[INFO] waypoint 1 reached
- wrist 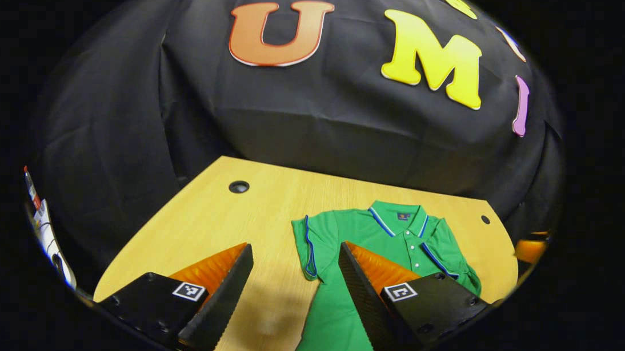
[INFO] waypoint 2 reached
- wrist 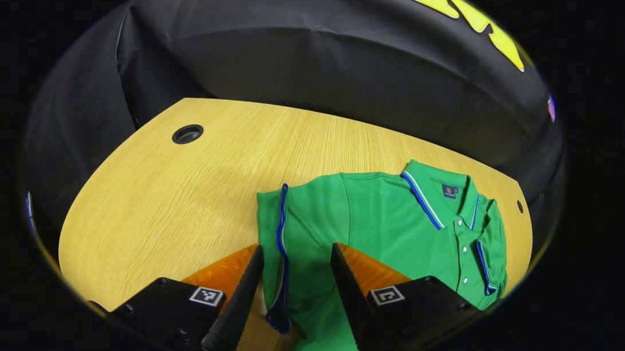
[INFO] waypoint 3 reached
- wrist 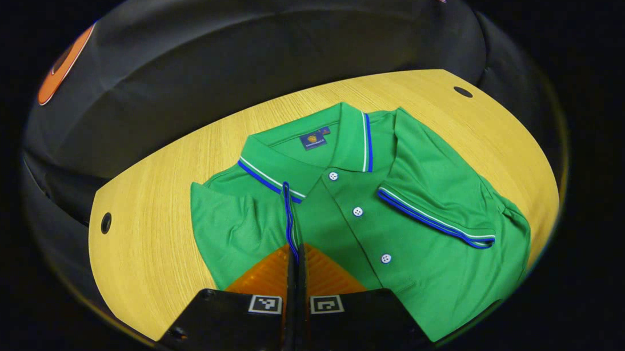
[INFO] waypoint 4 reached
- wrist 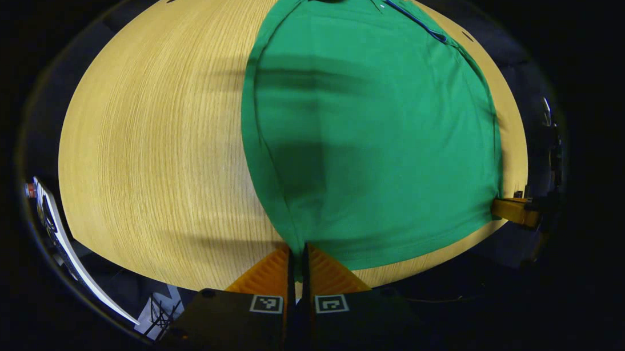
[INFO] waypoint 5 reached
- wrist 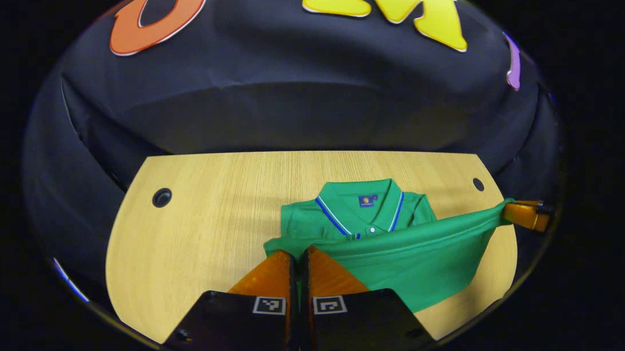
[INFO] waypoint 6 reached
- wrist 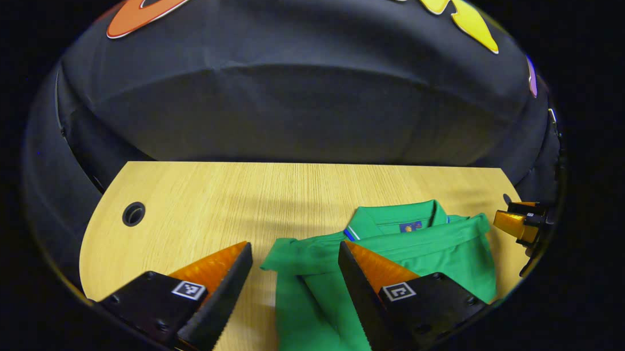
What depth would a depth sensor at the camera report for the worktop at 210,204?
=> 22.1cm
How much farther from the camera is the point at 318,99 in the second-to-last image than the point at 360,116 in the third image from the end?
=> 15.9cm
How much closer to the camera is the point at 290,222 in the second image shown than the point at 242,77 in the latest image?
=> 3.1cm
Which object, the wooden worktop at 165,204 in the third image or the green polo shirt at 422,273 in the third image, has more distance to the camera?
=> the wooden worktop
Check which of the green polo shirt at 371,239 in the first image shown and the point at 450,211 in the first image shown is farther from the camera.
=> the point at 450,211 in the first image shown
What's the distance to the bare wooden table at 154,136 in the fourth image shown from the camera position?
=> 11.0cm
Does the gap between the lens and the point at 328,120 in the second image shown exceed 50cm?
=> no
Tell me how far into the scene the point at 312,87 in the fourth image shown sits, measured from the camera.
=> 13.3cm
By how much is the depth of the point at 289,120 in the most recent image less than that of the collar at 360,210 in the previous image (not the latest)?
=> 8.1cm
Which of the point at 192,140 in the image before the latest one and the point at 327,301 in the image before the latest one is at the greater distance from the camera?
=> the point at 192,140 in the image before the latest one
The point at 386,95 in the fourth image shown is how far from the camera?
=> 14.7cm
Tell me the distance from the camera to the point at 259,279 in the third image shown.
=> 8.7cm
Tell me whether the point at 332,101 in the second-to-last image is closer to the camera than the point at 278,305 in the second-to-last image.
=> no
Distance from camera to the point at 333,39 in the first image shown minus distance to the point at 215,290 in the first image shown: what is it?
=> 25.5cm
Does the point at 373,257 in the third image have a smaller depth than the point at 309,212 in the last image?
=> yes
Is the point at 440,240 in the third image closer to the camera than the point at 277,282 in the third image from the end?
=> no
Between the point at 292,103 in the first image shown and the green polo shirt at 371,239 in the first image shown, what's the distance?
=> 39.4cm
